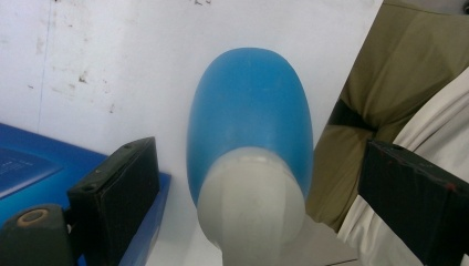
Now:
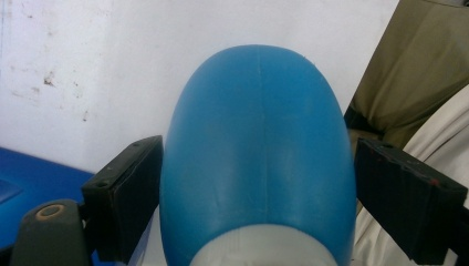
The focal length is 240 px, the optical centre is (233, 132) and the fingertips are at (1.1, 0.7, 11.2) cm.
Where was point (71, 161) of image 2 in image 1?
[98, 147]
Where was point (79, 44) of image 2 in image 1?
[109, 48]
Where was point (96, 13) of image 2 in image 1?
[124, 23]
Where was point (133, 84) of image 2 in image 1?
[152, 81]
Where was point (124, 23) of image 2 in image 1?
[146, 31]
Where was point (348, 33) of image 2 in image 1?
[335, 38]
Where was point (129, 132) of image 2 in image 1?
[148, 122]
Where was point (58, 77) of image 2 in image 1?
[90, 75]
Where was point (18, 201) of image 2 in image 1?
[59, 176]
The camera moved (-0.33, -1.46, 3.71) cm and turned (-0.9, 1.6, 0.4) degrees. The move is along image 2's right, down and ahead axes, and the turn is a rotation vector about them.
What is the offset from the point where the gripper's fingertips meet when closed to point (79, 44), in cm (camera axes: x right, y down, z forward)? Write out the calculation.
Match in image 1: (109, 48)
Lens distortion: small
Without the rotation = (109, 48) rotated by (0.9, -1.6, -0.4) degrees = (99, 43)
Shift in x = 99 - 79 = 20 px
Pixels from centre = 99 - 233 = -134 px
Depth = (focal length × move right - pixels from centre × move ahead) / shift = (240 × (-0.33) - (-134) × 3.71) / 20 = (-79.2 - (-497.14)) / 20 = 417.94 / 20 = 20.9 cm
Right of the camera ≈ -13.6 cm
Down from the camera ≈ -7.7 cm
From the fingertips = (right, down, depth) - fingertips = (-13.6, -7.7, 20.9) - (1.1, 0.7, 11.2) = (-14.7, -8.4, 9.7) cm
If I closed now, would that point be between the fingertips? no
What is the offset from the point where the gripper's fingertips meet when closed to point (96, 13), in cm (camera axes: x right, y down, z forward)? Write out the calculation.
Match in image 1: (124, 23)
Lens distortion: small
Without the rotation = (124, 23) rotated by (0.9, -1.6, -0.4) degrees = (114, 18)
Shift in x = 114 - 96 = 18 px
Pixels from centre = 114 - 233 = -119 px
Depth = (focal length × move right - pixels from centre × move ahead) / shift = (240 × (-0.33) - (-119) × 3.71) / 18 = (-79.2 - (-441.49)) / 18 = 362.29 / 18 = 20.1 cm
Right of the camera ≈ -11.6 cm
Down from the camera ≈ -10.1 cm
From the fingertips = (right, down, depth) - fingertips = (-11.6, -10.1, 20.1) - (1.1, 0.7, 11.2) = (-12.7, -10.8, 8.9) cm
If I closed now, would that point be between the fingertips? no
